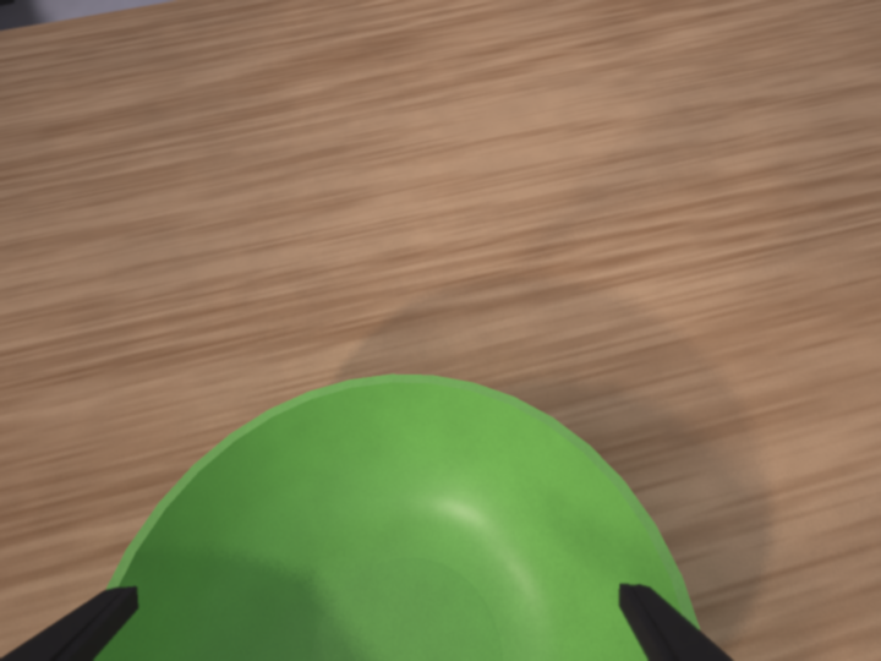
The approach depth from the fingertips to the bowl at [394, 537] is about 93 mm.
Reaching the surface at [432, 87] means the fingers travel 7 mm right, 170 mm up and 273 mm forward.
Getting the fingertips onto the surface at [619, 36] requires moving 133 mm right, 211 mm up and 297 mm forward.
The side of the gripper that the surface at [245, 508] is on is the left.
